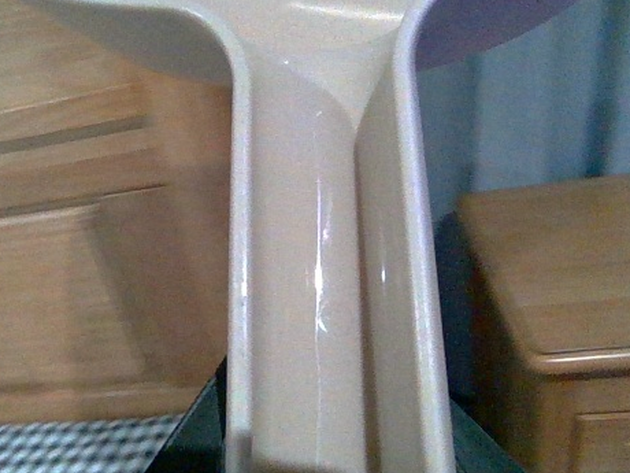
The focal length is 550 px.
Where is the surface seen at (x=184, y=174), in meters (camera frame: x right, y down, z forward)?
(-0.114, -0.054, 0.470)

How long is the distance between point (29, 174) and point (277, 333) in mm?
469

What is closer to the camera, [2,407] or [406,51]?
[406,51]

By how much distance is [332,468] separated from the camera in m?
0.078

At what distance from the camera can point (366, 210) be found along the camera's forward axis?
9.1 centimetres

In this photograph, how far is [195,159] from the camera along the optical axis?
46.3cm

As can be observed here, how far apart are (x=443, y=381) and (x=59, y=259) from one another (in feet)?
1.682

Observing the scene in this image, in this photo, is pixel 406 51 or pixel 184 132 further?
pixel 184 132

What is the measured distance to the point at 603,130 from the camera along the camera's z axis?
2.748 feet

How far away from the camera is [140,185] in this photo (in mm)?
477

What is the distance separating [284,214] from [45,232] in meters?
0.479

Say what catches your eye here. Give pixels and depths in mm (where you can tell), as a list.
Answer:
- wooden nightstand (582, 268)
- pale pink dustpan (311, 185): 94 mm

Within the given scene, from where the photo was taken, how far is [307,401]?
80mm

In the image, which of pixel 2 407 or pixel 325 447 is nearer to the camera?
pixel 325 447

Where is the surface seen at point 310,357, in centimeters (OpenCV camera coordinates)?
(-0.1, 1.8, 8.2)

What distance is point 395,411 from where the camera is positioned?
0.075m

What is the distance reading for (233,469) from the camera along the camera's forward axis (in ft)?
0.219

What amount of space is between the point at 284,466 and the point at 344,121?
0.061m
